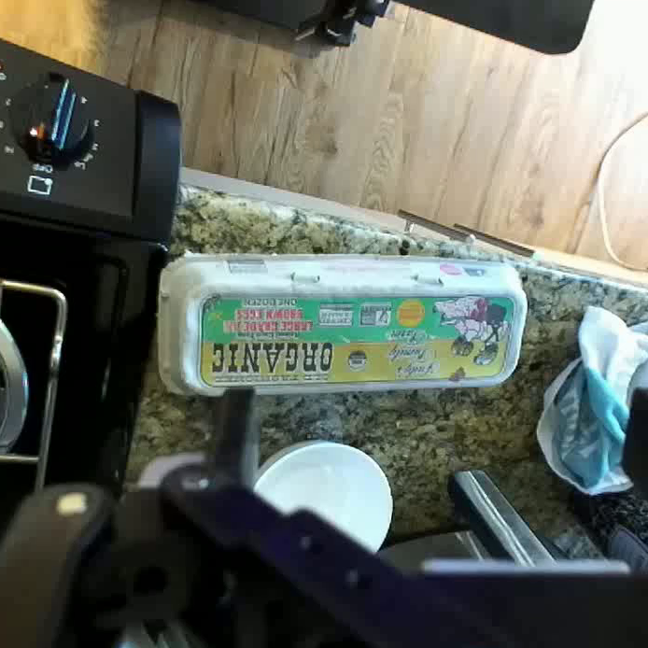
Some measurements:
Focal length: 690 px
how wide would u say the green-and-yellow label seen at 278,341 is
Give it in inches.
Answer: ~2.5 in
